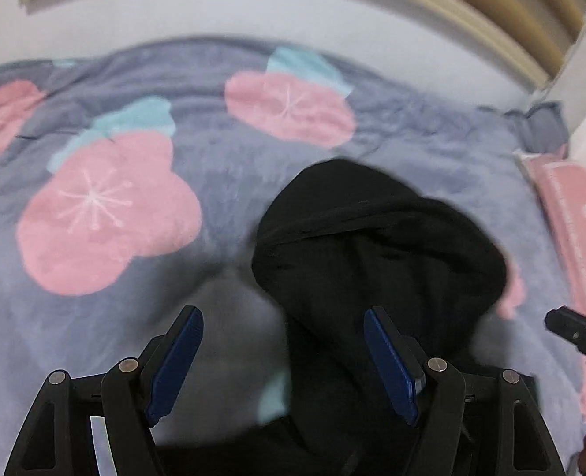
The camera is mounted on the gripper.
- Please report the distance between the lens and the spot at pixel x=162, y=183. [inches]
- Around 10.4 in
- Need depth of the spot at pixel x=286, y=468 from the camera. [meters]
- Around 0.149 m
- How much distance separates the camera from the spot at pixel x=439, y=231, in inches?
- Around 8.8 in
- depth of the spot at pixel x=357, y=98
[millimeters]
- Around 434 mm
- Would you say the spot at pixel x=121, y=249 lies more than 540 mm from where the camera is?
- No
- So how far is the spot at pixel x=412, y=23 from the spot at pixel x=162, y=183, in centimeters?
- Around 56.3 cm
